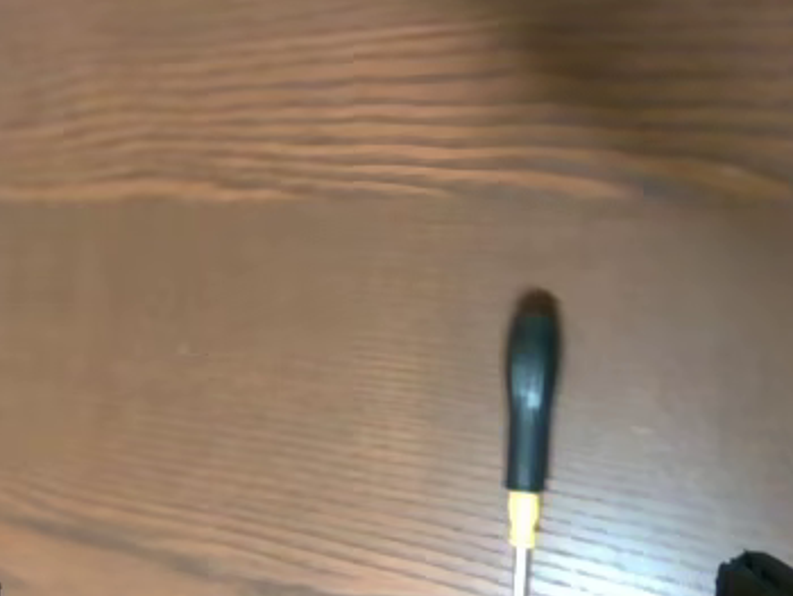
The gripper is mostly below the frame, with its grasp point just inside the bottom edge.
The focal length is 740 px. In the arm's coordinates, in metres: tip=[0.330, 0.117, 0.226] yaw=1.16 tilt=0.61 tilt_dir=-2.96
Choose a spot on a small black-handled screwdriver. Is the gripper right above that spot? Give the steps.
Small black-handled screwdriver: pixel (531, 350)
Going straight down, the gripper lands at: (555, 427)
Offset right in the picture ≈ -0.008 m
Offset up in the picture ≈ 0.034 m
Picture right, in the arm's axes = (cos(yaw), sin(yaw)) = (cos(1.16), sin(1.16)) = (0.399, 0.917)
Picture up, in the arm's axes = (-sin(yaw), cos(yaw)) = (-0.917, 0.399)
Move = offset right · picture right + offset up · picture up = -0.008 · (0.399, 0.917) + 0.034 · (-0.917, 0.399) = (-0.034, 0.006) m
Target = tip + move = (0.330, 0.117) + (-0.034, 0.006) = (0.296, 0.123) m
Distance to move = √((-0.034)² + 0.006²) = 0.035 m
Lined up (within 0.02 m)? 0.035 ≥ 0.02, so no
